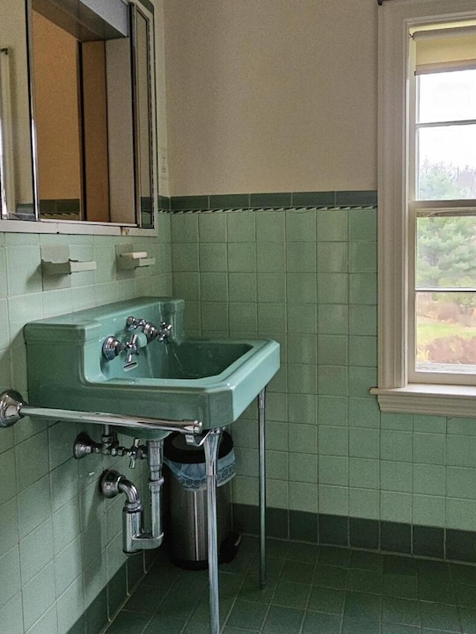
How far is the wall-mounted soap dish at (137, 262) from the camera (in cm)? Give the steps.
Edge pixels: (116, 262), (155, 260)
True size: about 13.1 cm
Size in pixels = sqrt((155 - 116)^2 + (262 - 260)^2) = 39 px
Focal length: about 520 px
Distance = focal length * true size / size in pixels = 520 * 13.1 / 39 = 174.7 cm
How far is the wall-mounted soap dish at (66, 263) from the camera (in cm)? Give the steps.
Edge pixels: (40, 265), (96, 262)
True size: about 14.8 cm
Size in pixels = sqrt((96 - 40)^2 + (265 - 262)^2) = 56 px
Distance = focal length * true size / size in pixels = 520 * 14.8 / 56 = 137.4 cm
